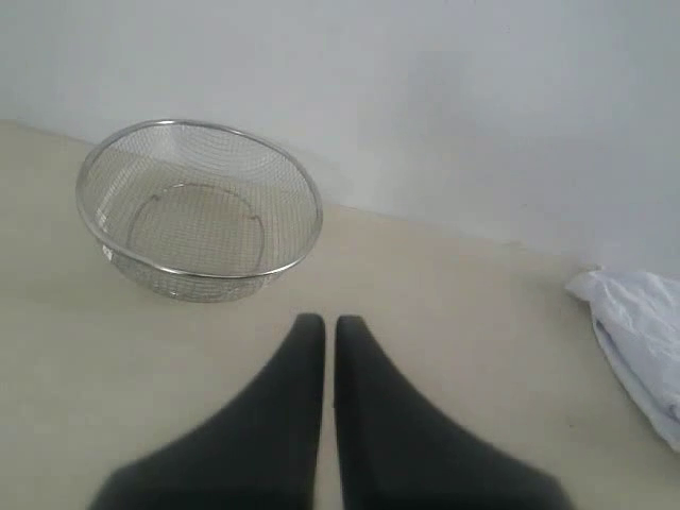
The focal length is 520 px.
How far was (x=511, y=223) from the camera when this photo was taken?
71.6cm

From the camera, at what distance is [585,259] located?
2.485 ft

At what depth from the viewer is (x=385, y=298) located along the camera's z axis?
534 mm

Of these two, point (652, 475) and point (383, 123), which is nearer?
point (652, 475)

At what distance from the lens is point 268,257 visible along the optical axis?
1.734 ft

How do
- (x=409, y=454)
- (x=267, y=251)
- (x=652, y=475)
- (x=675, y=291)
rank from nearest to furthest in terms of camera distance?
(x=409, y=454)
(x=652, y=475)
(x=267, y=251)
(x=675, y=291)

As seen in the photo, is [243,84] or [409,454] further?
[243,84]

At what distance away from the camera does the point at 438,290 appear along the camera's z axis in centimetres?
57.8

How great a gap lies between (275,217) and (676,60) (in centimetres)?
47.9

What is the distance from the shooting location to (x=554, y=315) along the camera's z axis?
608mm

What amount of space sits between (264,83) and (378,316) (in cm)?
29.1

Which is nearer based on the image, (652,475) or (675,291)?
(652,475)

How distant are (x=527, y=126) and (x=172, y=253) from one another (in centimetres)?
43.2

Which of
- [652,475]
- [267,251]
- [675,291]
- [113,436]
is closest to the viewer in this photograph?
[113,436]

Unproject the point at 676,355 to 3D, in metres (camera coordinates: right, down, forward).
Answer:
(0.353, 0.129, 0.551)

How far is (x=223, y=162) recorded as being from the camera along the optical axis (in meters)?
0.638

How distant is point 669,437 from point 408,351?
235 millimetres

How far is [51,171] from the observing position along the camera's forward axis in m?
0.559

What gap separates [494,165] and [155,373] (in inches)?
18.69

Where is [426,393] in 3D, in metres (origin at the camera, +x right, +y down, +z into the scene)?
(0.073, 0.133, 0.430)

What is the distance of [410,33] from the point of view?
22.03 inches

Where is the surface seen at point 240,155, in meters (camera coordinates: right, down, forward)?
(-0.118, -0.092, 0.636)

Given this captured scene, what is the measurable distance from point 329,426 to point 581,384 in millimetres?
482
